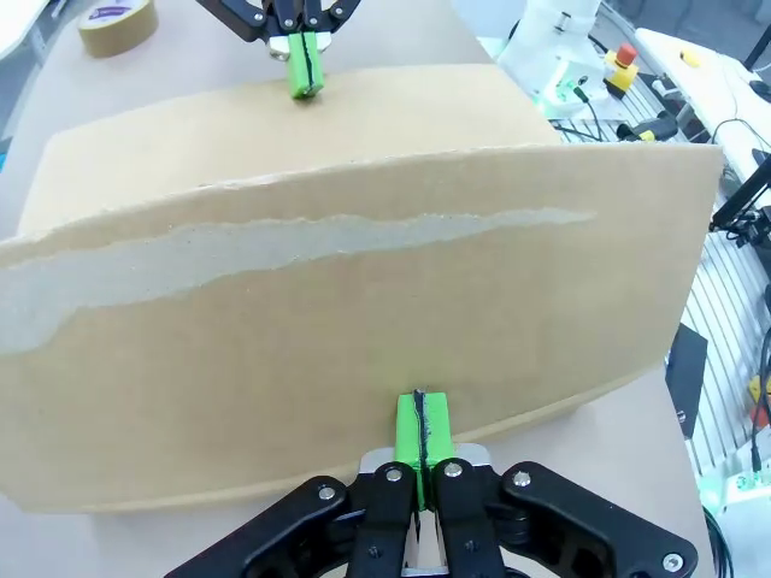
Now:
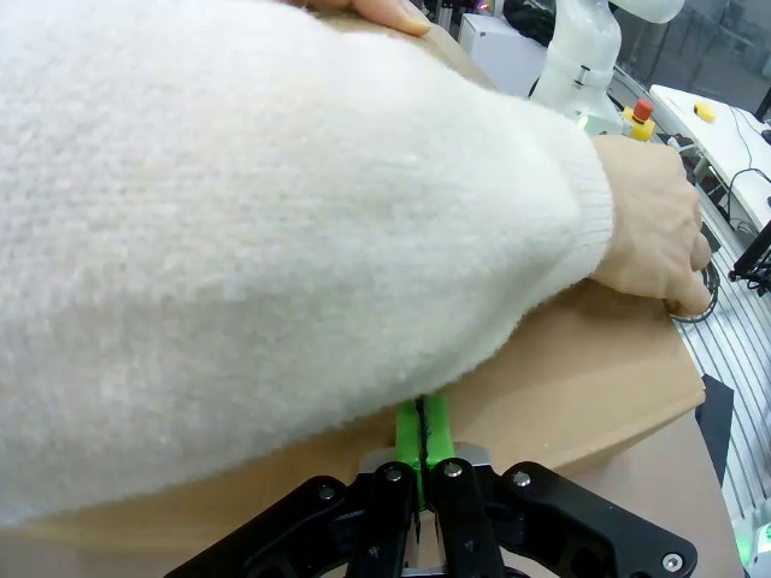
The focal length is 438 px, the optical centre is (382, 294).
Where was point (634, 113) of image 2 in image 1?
[617, 57]
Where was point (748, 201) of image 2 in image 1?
[732, 152]
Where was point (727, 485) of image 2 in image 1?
[697, 432]
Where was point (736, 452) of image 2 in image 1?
[708, 400]
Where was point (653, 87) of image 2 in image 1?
[639, 30]
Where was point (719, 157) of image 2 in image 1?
[704, 105]
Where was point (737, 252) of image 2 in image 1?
[719, 203]
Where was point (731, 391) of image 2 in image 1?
[705, 341]
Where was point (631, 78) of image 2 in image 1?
[619, 15]
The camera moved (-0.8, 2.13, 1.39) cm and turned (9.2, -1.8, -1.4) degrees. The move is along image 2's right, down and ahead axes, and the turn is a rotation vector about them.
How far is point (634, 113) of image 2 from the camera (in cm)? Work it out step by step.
Same point in image 1: (617, 57)
Lens distortion: too large to triangulate
Depth ≈ 71.0 cm
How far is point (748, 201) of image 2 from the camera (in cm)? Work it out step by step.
Same point in image 1: (732, 152)
Lens distortion: too large to triangulate
Depth ≈ 61.2 cm
